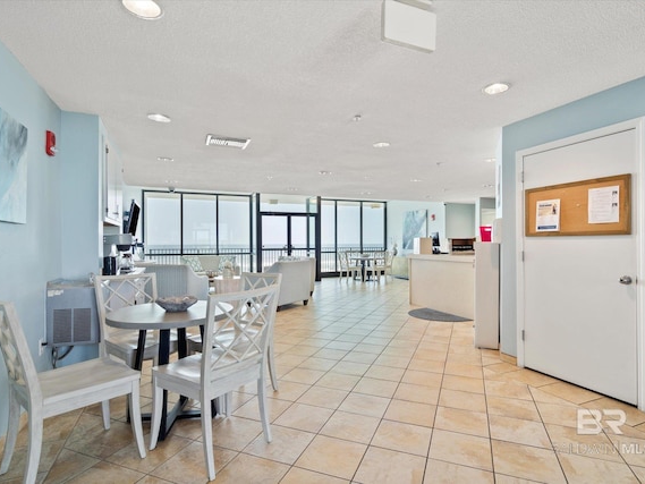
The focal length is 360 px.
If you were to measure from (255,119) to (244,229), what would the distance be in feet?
22.7

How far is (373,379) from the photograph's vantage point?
10.2ft

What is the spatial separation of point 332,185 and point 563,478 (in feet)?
20.5

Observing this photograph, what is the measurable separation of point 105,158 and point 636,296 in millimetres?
4801

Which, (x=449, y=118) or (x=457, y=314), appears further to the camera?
(x=457, y=314)

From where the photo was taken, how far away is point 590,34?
1997 mm

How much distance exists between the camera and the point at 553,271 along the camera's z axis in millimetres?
3107

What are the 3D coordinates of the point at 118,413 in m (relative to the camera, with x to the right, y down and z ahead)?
(-1.45, 1.21, 2.55)

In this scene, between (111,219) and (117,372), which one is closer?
(117,372)

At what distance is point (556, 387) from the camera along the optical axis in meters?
2.95

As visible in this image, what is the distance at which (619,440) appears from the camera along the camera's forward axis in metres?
2.16

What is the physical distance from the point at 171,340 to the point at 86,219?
150 cm

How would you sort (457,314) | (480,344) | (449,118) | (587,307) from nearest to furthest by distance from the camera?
(587,307) → (449,118) → (480,344) → (457,314)

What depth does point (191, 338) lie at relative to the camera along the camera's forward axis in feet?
8.99

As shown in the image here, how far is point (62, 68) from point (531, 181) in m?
3.84

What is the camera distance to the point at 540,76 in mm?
2509

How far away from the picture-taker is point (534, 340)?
3280mm

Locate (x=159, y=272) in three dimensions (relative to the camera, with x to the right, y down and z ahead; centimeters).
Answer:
(-238, 45, 525)

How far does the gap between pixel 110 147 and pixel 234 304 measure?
2.94 m

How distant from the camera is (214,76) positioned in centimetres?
257

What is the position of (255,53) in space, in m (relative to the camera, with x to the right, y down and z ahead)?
(-0.42, -1.18, 2.24)

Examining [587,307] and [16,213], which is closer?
[16,213]

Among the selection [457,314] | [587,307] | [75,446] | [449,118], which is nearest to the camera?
[75,446]
